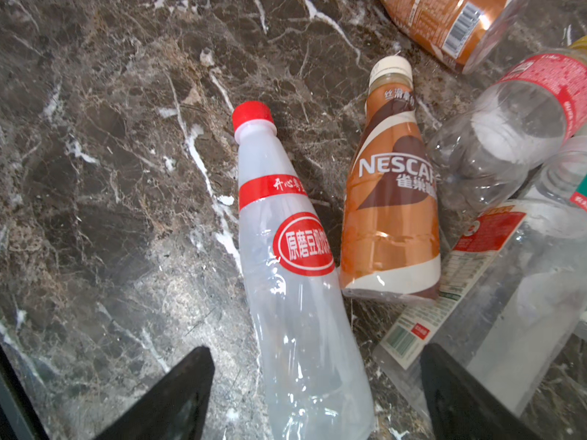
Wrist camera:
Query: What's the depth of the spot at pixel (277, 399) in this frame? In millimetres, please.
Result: Maybe 127 millimetres.
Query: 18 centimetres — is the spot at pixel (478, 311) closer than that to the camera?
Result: Yes.
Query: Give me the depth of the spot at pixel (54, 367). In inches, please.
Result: It's roughly 7.4 inches from the lens.
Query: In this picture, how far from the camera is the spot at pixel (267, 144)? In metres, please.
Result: Maybe 0.167 metres.
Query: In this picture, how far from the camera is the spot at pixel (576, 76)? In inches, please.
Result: Looks like 5.2 inches.
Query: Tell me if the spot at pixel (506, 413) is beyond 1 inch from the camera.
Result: Yes.
